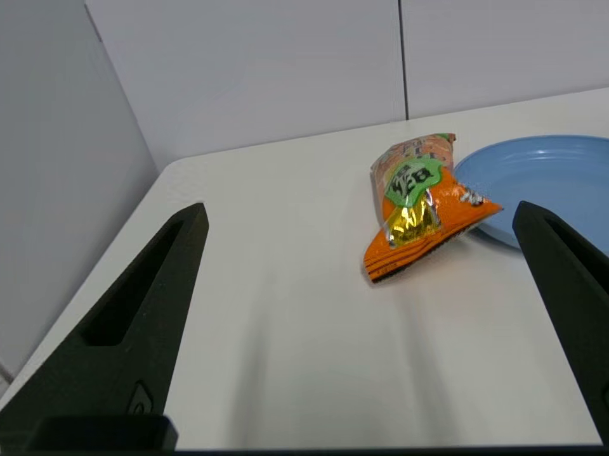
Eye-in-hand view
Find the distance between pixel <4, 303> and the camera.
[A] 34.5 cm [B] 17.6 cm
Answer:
A
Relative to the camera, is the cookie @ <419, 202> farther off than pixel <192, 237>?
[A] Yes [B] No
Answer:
A
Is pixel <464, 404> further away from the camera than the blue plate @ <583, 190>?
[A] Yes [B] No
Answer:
B
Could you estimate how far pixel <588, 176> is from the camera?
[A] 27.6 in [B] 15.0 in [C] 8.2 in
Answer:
B
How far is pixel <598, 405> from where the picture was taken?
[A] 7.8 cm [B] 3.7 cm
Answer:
A
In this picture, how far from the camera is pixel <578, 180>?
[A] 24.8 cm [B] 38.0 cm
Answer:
B
